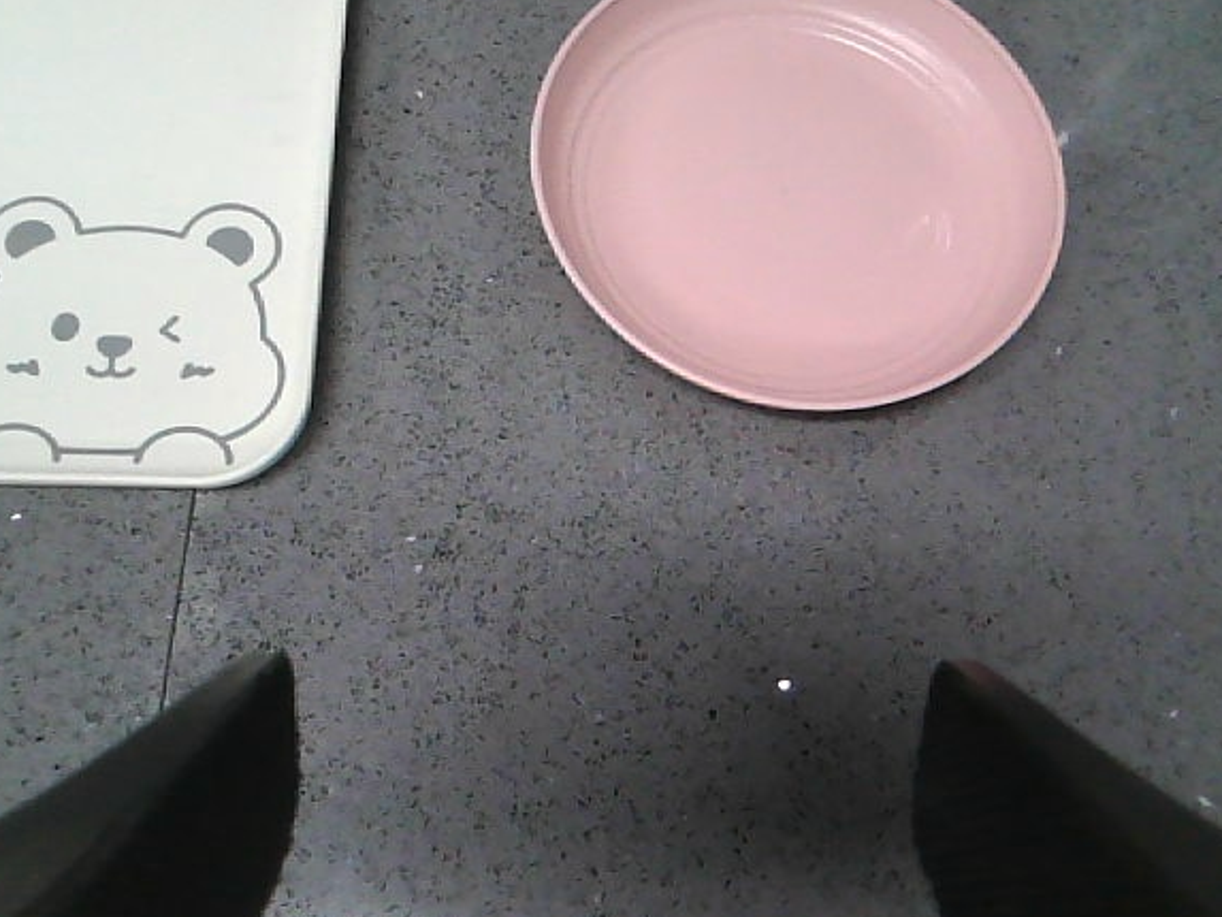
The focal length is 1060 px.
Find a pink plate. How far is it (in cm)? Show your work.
Position in the image: (800, 190)
Edges: (538, 201), (1063, 201)
Size in pixels = 1063 − 538 = 525 px
Physical size ≈ 19.4 cm
Depth = focal length × physical size / size in pixels = 1060 × 19.4 / 525 = 39.2 cm
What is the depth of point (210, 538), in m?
0.359
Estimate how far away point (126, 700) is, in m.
0.340
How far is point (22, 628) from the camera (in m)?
0.345
